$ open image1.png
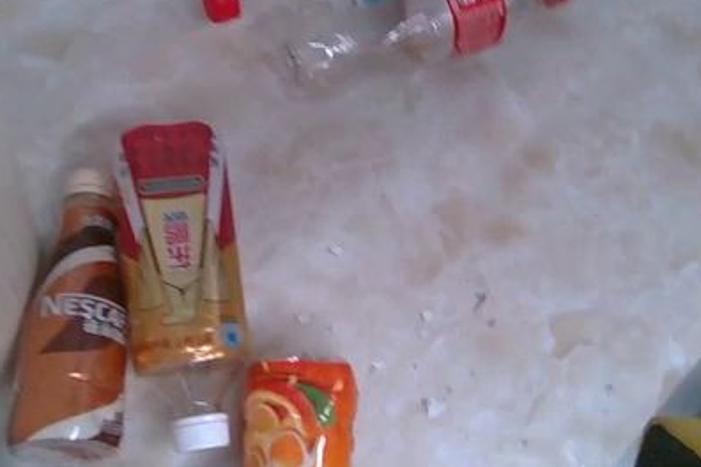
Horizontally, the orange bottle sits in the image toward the left.
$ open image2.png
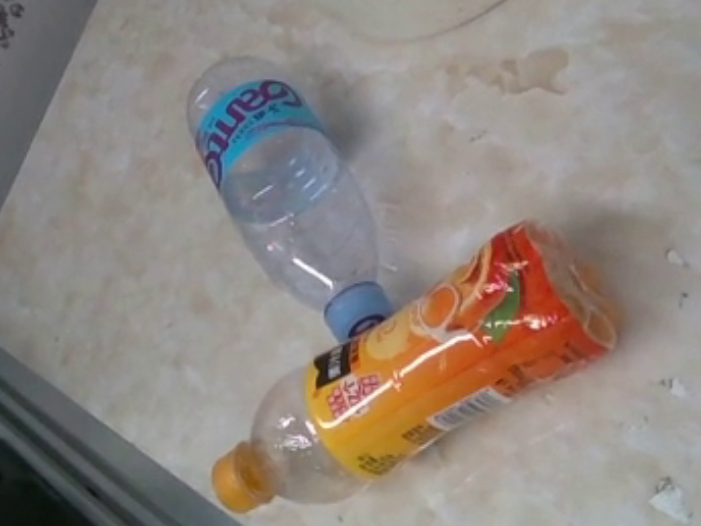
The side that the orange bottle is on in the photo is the right.
